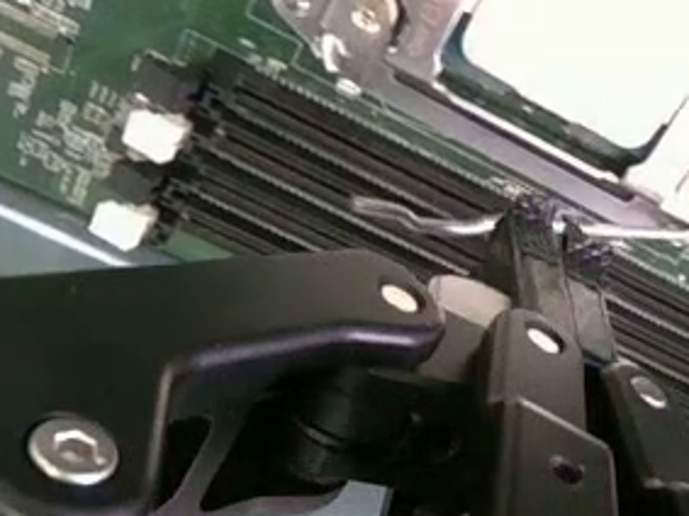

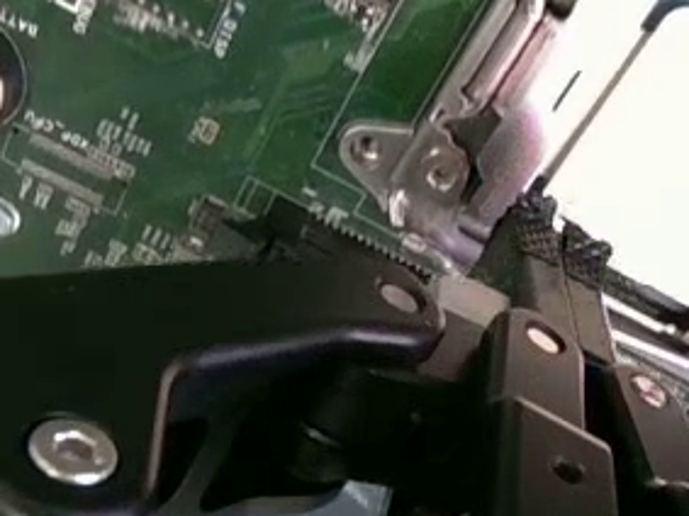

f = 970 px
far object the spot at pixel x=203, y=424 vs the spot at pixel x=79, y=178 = spot at pixel x=79, y=178
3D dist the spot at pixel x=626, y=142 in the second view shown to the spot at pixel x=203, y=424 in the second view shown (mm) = 91
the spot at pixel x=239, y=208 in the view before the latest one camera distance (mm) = 197
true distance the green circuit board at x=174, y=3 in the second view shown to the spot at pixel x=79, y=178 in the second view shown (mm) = 38
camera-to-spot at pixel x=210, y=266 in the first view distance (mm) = 103
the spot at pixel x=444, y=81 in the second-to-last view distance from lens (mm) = 176
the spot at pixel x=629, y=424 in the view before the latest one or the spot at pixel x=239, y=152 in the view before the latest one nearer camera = spot at pixel x=629, y=424 in the view before the latest one
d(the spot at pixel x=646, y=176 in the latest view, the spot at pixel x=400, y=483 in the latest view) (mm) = 75
